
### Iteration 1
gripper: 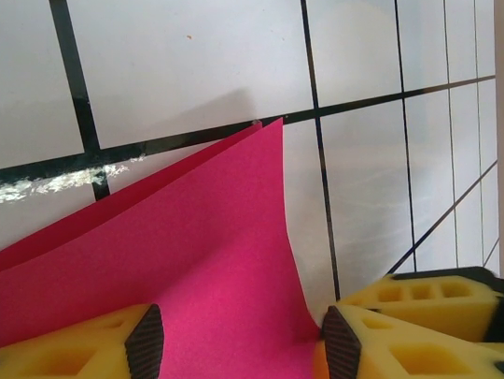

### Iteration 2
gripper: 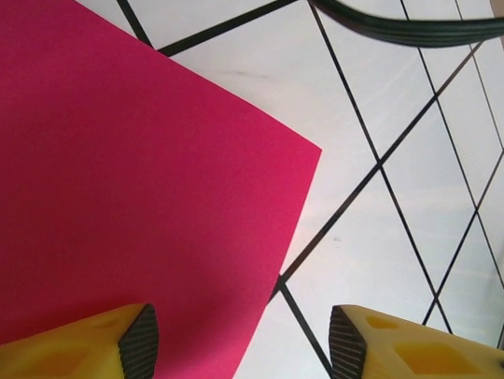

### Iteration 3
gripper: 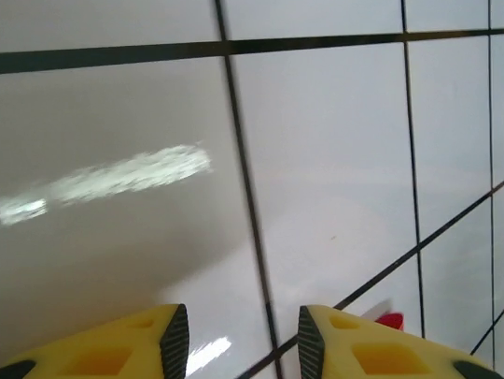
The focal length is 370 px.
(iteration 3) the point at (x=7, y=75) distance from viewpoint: 0.071 metres.
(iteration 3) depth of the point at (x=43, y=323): 0.079 metres.
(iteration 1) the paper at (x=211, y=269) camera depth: 0.112 metres.
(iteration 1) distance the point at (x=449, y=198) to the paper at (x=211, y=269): 0.264 metres.
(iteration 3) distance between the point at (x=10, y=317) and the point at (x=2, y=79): 0.048 metres.
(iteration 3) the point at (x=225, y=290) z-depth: 0.111 metres.
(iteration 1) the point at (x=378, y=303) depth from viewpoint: 0.145 metres.
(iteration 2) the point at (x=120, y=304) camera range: 0.109 metres.
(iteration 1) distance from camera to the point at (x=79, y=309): 0.080 metres.
